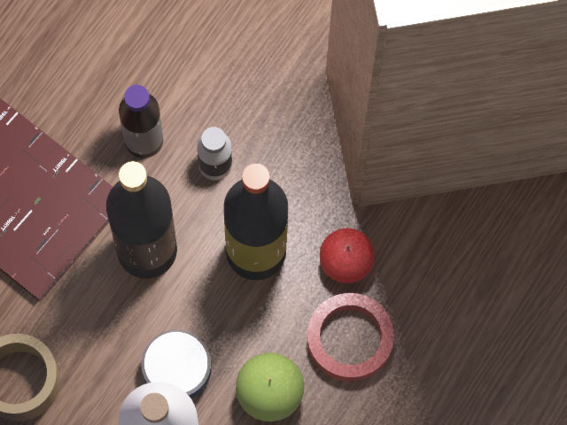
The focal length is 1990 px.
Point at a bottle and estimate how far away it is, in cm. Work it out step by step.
Location: (142, 223)
Edges: (110, 224), (172, 215)
Size in pixels = √((172 − 110)² + (224 − 215)²) = 63 px
Physical size ≈ 7.3 cm
Depth = focal length × physical size / size in pixels = 1990 × 7.3 / 63 = 230.6 cm
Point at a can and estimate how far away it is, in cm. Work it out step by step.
Location: (177, 361)
Edges: (145, 350), (210, 371)
Size in pixels = √((210 − 145)² + (371 − 350)²) = 68 px
Physical size ≈ 8.5 cm
Depth = focal length × physical size / size in pixels = 1990 × 8.5 / 68 = 248.8 cm
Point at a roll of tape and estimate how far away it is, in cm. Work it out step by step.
Location: (365, 308)
Edges: (344, 379), (356, 293)
Size in pixels = √((356 − 344)² + (379 − 293)²) = 87 px
Physical size ≈ 11.0 cm
Depth = focal length × physical size / size in pixels = 1990 × 11.0 / 87 = 251.6 cm
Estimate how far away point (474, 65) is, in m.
2.106
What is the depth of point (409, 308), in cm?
248.4
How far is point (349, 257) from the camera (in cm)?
243.8
